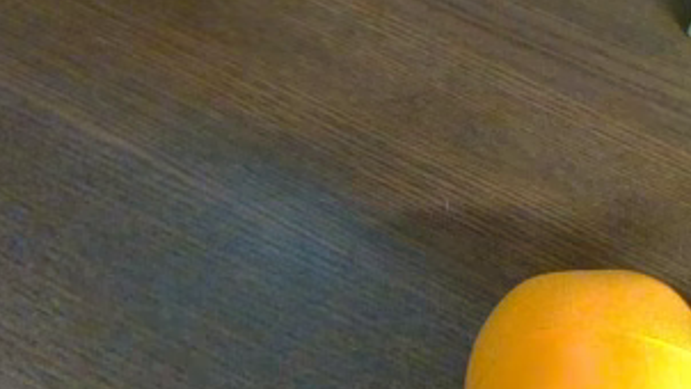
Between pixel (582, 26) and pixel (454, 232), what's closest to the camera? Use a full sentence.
Of pixel (582, 26) and pixel (454, 232), the shallower in depth is pixel (454, 232).
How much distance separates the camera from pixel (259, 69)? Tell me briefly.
The depth of pixel (259, 69) is 26.9 cm.
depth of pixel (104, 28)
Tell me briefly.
By my estimate, pixel (104, 28) is 28.0 cm from the camera.
